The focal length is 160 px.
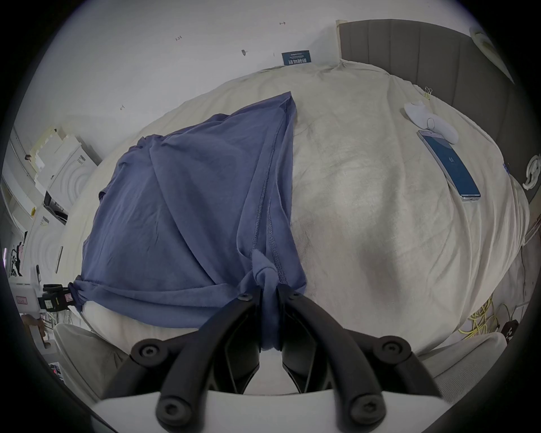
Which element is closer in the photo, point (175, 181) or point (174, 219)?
point (174, 219)

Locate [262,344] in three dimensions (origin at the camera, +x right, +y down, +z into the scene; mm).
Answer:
(-6, 85, 84)

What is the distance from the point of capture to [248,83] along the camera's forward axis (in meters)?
0.523

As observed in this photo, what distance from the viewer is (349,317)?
10.1cm

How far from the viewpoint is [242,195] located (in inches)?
7.30

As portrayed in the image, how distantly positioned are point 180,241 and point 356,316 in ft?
0.638

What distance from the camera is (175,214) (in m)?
0.186

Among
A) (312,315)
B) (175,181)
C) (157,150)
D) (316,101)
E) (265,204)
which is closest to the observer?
(312,315)

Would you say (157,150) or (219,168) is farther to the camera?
(157,150)

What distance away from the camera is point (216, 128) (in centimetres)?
28.0

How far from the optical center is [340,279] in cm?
11.8

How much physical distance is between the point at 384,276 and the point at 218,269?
152mm

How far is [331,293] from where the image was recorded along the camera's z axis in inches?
4.52

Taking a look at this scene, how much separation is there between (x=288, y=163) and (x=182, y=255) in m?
0.169

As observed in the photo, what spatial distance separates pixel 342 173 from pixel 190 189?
0.202m

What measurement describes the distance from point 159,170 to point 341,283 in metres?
0.328

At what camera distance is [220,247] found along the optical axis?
0.520ft

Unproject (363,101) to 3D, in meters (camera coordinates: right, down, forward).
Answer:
(0.201, -0.251, 0.251)

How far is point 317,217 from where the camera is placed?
0.498ft

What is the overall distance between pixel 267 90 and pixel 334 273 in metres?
0.513

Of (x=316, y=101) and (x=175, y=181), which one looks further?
(x=316, y=101)

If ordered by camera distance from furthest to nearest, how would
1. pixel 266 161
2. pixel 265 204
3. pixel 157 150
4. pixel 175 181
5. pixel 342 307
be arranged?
pixel 157 150
pixel 175 181
pixel 266 161
pixel 265 204
pixel 342 307

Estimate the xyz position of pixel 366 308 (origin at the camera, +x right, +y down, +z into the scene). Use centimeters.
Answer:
(7.6, 7.3, 9.9)
